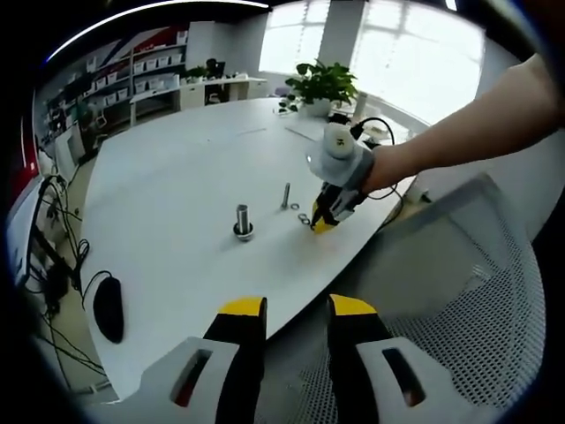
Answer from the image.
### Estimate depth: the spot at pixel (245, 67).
348.6cm

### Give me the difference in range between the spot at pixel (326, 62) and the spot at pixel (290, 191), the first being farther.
178.6cm

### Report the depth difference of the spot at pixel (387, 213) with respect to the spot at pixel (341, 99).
-45.2cm

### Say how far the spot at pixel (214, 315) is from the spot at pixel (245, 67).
514.7cm

